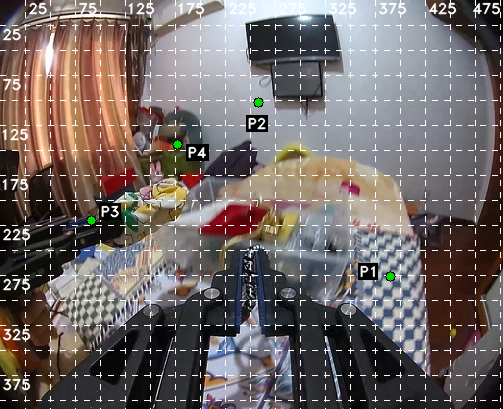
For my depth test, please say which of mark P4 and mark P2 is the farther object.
Mark P4 is deeper.
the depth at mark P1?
Depth: 7.7 inches.
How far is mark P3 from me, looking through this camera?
Looks like 5.2 inches.
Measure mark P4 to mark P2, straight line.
approx 33.5 inches
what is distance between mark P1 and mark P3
About 13.7 inches apart.
